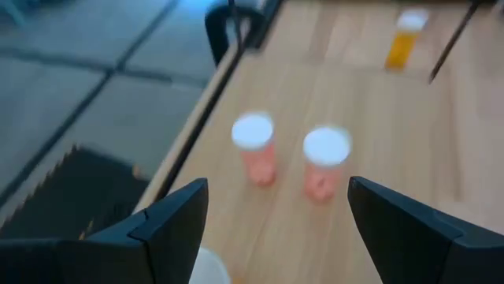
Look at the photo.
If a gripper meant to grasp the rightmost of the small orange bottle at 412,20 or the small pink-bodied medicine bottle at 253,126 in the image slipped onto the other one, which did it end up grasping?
the small pink-bodied medicine bottle
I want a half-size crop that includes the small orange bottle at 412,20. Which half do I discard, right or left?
left
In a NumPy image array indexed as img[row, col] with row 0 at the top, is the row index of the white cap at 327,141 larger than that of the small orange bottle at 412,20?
yes
